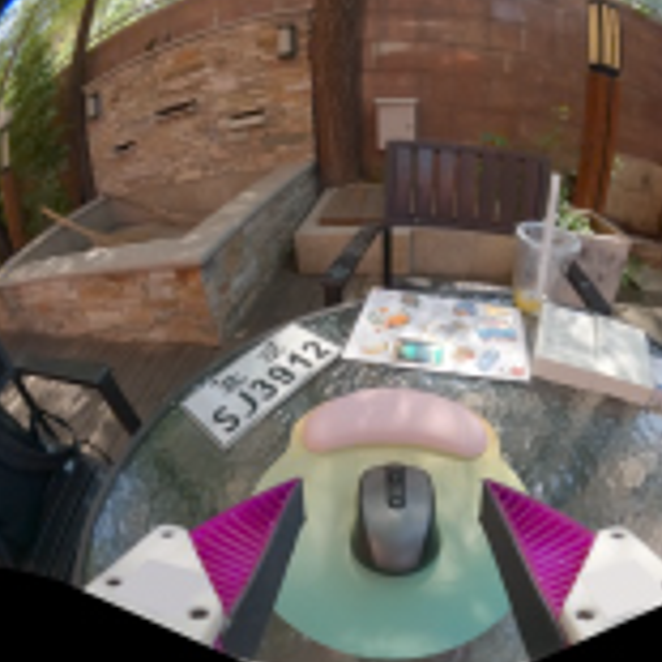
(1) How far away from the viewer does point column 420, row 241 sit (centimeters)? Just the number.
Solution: 203.6
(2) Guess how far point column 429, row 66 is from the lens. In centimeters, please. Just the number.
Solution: 242.6
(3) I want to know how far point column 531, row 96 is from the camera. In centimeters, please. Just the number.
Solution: 234.5
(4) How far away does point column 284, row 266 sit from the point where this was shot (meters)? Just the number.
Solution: 2.341
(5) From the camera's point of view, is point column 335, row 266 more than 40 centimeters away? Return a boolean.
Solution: True
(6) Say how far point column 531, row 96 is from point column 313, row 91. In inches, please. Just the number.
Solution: 71.3
